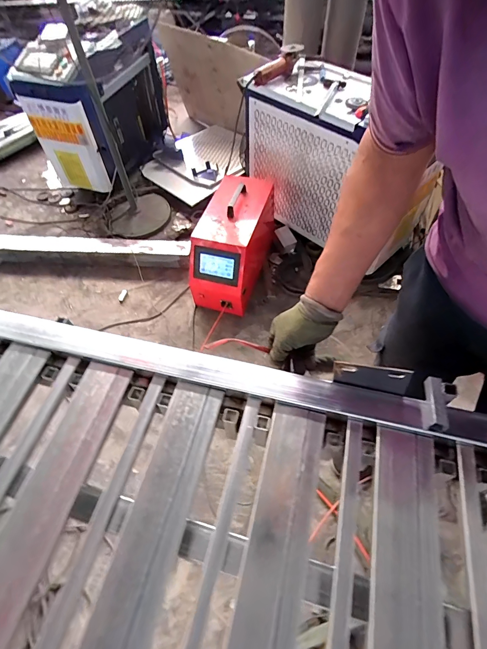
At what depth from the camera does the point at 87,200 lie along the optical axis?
2.17 m

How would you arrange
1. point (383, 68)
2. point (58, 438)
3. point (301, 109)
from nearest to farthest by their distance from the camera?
point (383, 68), point (58, 438), point (301, 109)

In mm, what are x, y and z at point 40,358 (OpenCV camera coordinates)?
(-356, 59, 594)

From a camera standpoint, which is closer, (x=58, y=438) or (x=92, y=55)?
(x=58, y=438)

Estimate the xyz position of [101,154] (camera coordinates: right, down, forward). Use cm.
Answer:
(-80.6, -96.9, 192.6)

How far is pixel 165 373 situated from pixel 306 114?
1216mm

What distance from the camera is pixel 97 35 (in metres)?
1.67

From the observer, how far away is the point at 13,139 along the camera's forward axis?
7.230 ft

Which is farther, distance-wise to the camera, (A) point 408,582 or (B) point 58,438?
(B) point 58,438

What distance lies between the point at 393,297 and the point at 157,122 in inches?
77.21

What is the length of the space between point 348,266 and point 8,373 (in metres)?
0.59

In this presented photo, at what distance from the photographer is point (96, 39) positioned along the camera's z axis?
1.64m

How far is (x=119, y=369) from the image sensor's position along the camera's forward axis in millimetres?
578

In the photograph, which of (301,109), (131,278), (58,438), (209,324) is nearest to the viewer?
(58,438)

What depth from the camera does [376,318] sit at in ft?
5.19

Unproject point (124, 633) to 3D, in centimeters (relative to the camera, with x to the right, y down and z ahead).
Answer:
(-13.8, 35.9, 39.4)

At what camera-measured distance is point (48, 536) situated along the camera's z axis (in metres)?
0.44

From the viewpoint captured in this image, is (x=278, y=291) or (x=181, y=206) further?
(x=181, y=206)

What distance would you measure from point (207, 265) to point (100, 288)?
2.084 ft

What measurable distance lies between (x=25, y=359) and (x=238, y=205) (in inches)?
45.28

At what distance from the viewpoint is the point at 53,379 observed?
0.57 meters

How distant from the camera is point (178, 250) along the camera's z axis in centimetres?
176.6

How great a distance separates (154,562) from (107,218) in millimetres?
1922
